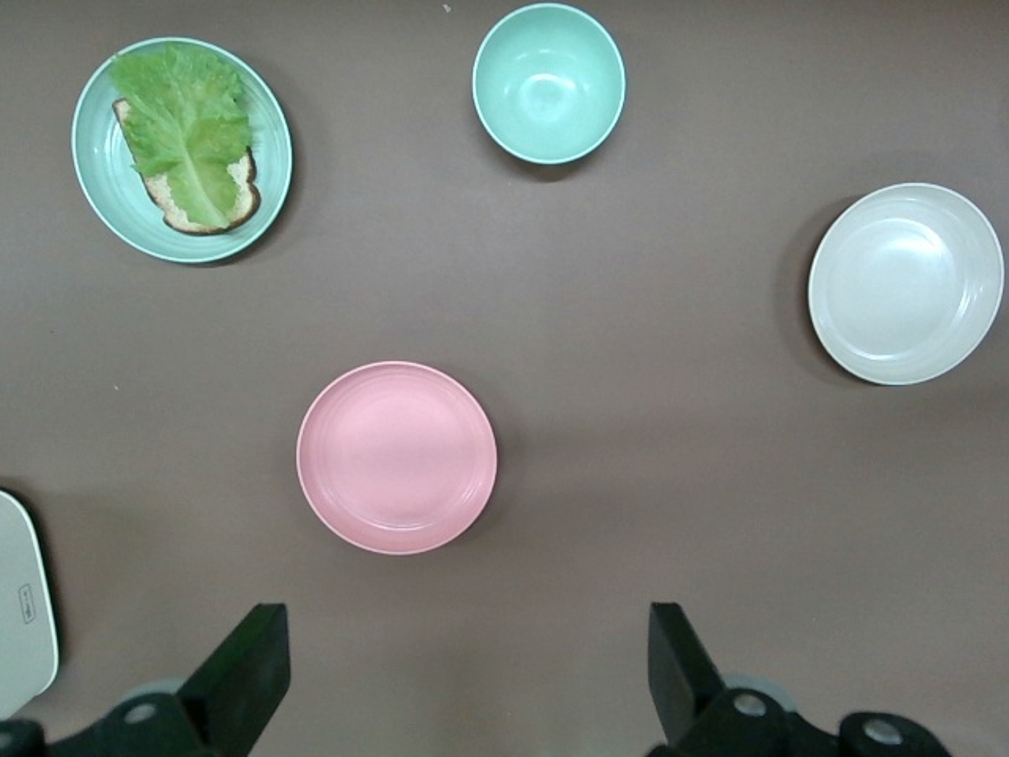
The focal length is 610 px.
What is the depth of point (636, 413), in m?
0.626
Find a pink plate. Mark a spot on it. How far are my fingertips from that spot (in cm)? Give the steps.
Where the fingertips would meet: pixel (471, 616), depth ≈ 16.4 cm
Pink plate: pixel (398, 458), depth ≈ 62.4 cm
Ahead = object depth − fingertip depth = 62.4 − 16.4 = 46.0 cm
Right of the fingertips ≈ -10.3 cm
Down from the fingertips ≈ 1.2 cm
Straight-line distance = √(ahead² + right² + down²) = √(46.0² + (-10.3)² + 1.2²) = 47.2 cm
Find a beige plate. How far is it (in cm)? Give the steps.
Location: (904, 283)
Opposite edges: (832, 357), (979, 210)
Apparent size = √((979 − 832)² + (357 − 210)²) = 208 px
Physical size ≈ 18.9 cm
Distance = focal length × physical size / apparent size = 610 × 18.9 / 208 = 55.4 cm
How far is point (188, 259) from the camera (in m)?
0.579
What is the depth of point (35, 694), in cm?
62.4
